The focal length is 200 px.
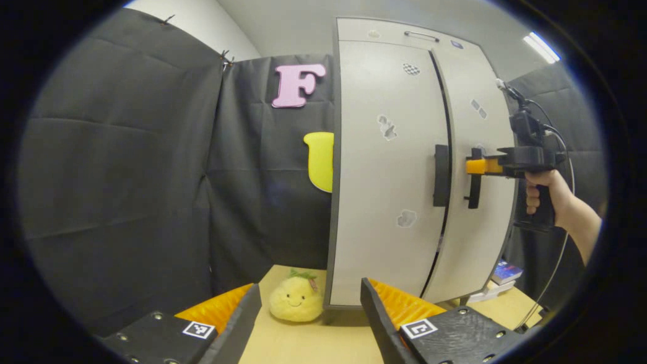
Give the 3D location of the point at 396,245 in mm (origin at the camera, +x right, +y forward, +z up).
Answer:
(182, 442, -175)

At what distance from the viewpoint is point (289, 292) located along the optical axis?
55.7 centimetres

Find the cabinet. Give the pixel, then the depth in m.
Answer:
[390, 164], 0.432 m

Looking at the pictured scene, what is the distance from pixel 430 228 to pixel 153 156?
0.987m

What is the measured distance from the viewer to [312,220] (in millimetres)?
1030

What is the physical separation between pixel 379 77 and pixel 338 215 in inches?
15.99

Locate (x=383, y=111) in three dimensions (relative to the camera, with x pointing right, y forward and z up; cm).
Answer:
(14.4, 42.7, 18.8)

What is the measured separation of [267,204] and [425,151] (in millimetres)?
839

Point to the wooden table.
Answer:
(311, 356)

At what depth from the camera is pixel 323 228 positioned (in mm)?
1032

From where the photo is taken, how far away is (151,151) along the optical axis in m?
0.560

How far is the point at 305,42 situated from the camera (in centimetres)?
191.6

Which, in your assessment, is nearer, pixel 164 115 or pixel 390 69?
pixel 390 69

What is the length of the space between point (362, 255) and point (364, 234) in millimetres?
65

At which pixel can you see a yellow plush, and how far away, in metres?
[295, 298], 0.542 metres

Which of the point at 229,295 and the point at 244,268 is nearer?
the point at 229,295

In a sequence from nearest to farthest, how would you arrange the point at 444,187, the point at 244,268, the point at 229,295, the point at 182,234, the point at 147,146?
1. the point at 229,295
2. the point at 444,187
3. the point at 147,146
4. the point at 182,234
5. the point at 244,268

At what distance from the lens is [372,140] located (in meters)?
0.434

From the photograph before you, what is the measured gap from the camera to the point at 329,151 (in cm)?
101.4

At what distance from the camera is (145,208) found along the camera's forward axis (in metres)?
0.524
